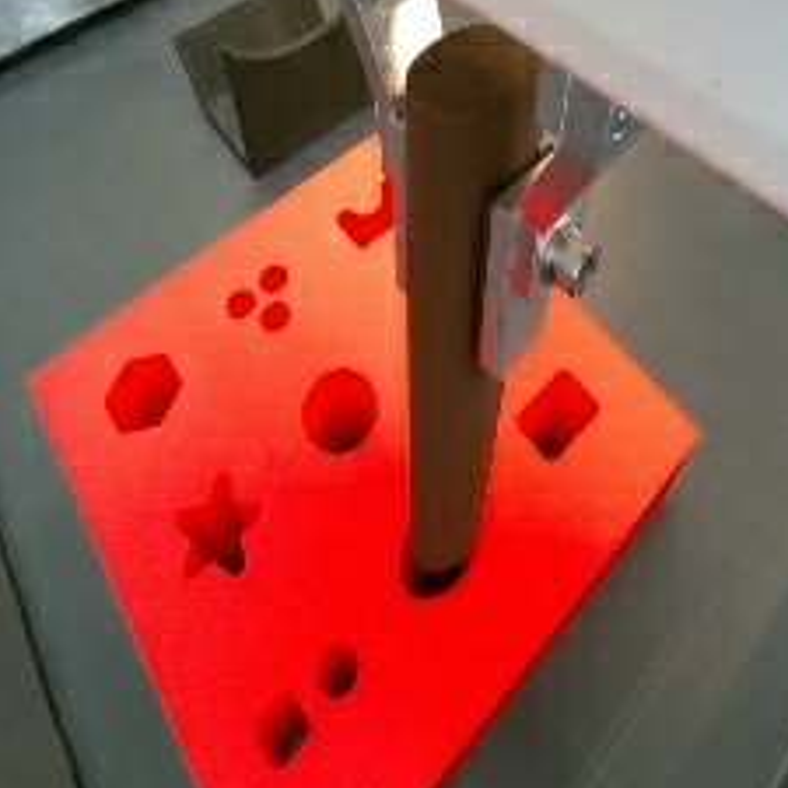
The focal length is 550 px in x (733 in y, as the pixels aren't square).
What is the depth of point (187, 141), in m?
0.415
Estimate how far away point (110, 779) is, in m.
0.236
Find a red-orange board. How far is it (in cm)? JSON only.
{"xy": [232, 443], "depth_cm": 24.9}
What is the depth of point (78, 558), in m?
0.278
